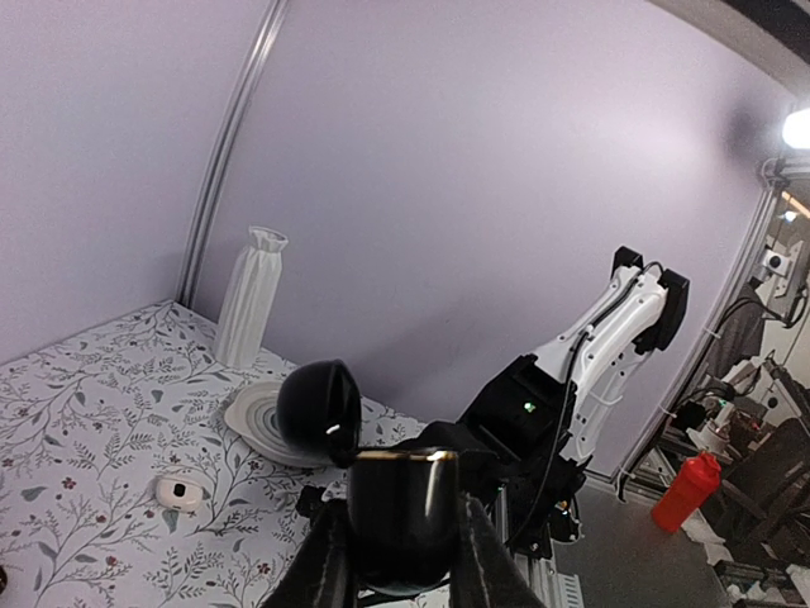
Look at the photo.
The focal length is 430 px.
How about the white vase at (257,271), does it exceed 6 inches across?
No
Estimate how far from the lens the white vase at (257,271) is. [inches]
25.9 inches
